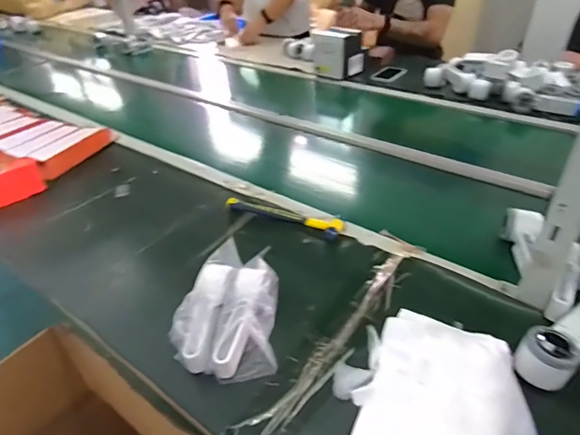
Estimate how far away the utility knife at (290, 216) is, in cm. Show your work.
Edges: (226, 205), (344, 229)
Actual span across the view: about 23.5 cm
Span in pixels = sqrt((344 - 226)^2 + (229 - 205)^2) = 120 px
Focal length: about 410 px
Distance from the camera = focal length * actual span / span in pixels = 410 * 23.5 / 120 = 80.3 cm
